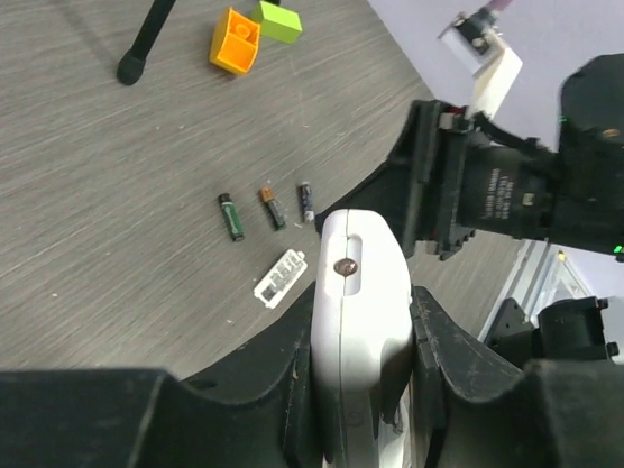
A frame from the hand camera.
Query: How far back from the lens is the spot at pixel (294, 434)?
Result: The spot at pixel (294, 434) sits about 78mm away.
Query: How far away does the spot at pixel (428, 394) sit from the point where this was shot?
Result: Estimated at 79mm.
Query: Please report the distance between the lens and the spot at pixel (442, 129).
Result: Around 282mm.
Query: Depth order question: does the spot at pixel (402, 244) come after the spot at pixel (166, 31) going away from the camera? Reply YES or NO.
Result: NO
